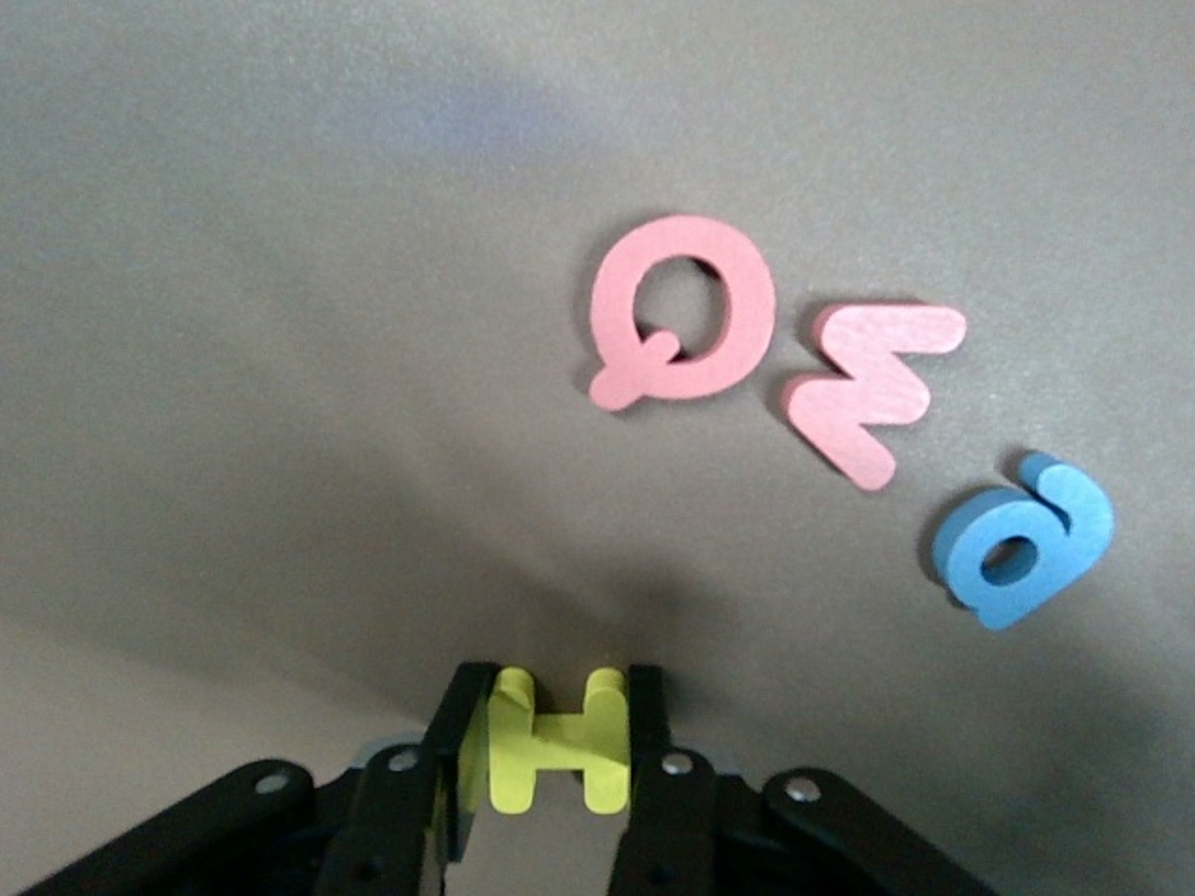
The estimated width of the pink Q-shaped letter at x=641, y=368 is 3.2cm.
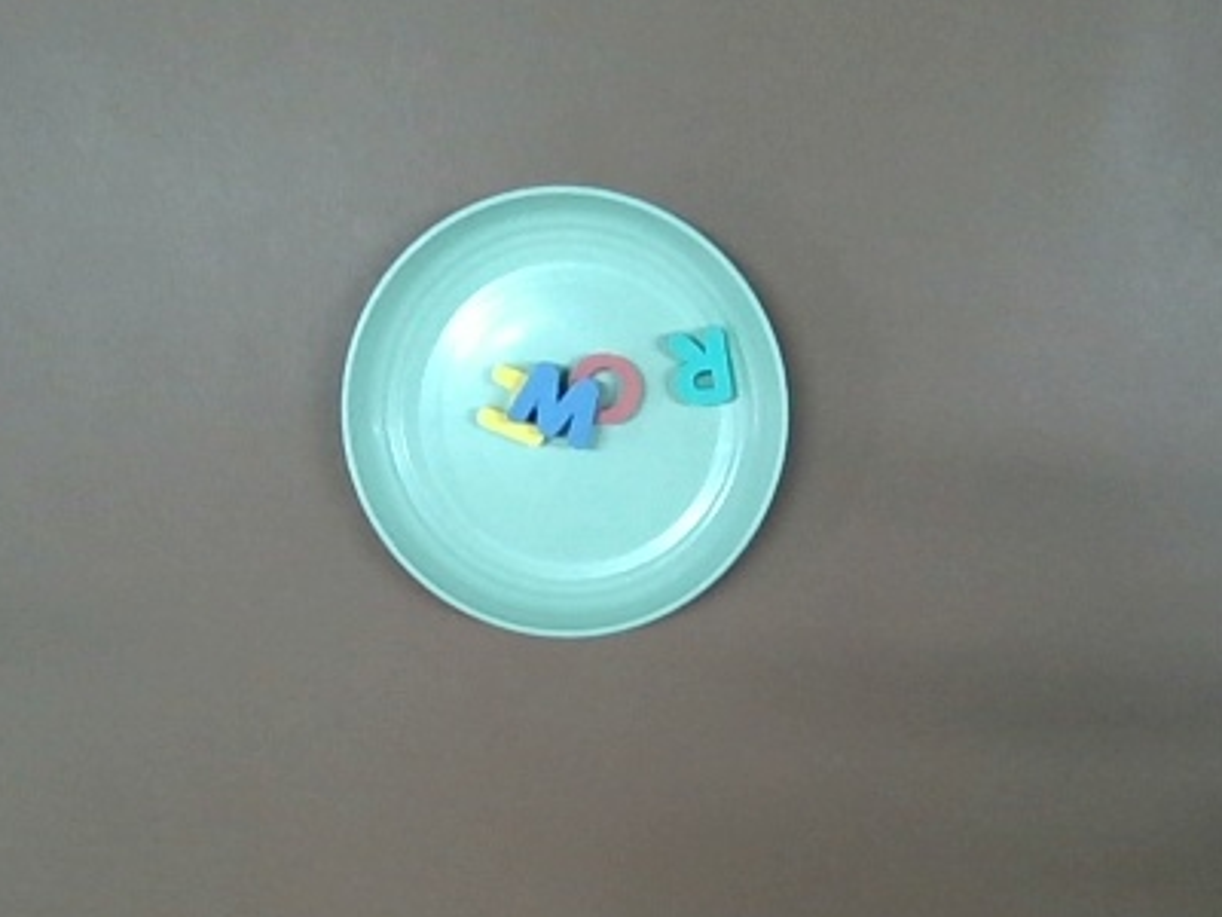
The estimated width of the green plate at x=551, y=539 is 19.8cm.
